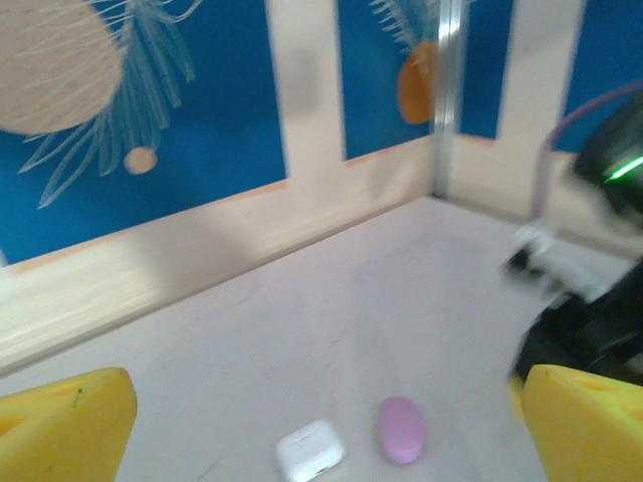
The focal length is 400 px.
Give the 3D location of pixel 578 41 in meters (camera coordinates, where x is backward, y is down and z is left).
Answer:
(-0.630, -0.320, -0.413)

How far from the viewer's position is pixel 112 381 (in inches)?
3.33

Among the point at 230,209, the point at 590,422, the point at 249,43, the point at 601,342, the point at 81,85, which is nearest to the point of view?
the point at 590,422

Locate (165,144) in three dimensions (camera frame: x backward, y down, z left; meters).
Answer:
(-0.552, -0.135, 0.220)

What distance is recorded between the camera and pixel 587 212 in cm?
70.4

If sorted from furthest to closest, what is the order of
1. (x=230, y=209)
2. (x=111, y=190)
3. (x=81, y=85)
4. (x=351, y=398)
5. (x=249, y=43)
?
(x=230, y=209) > (x=249, y=43) > (x=111, y=190) > (x=81, y=85) > (x=351, y=398)

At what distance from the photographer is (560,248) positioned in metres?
0.658

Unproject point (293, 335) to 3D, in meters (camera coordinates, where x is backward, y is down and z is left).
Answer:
(-0.520, 0.126, 0.037)

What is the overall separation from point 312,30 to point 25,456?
67.7cm

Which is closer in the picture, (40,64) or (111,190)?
(40,64)

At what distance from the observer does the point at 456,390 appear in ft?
1.387

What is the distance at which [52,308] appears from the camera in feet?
1.753

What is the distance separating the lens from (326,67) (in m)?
0.664

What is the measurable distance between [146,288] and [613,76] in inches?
31.31

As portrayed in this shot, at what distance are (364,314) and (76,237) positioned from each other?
0.401 m

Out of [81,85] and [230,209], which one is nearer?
[81,85]

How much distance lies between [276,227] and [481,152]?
46.7cm

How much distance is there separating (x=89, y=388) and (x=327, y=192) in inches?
27.19

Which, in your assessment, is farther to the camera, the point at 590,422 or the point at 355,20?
the point at 355,20

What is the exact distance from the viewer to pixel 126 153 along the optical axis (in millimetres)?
527

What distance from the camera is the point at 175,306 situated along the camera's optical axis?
0.599 metres

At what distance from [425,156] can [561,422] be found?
0.865 metres

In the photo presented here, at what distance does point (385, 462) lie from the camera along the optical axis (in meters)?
0.359
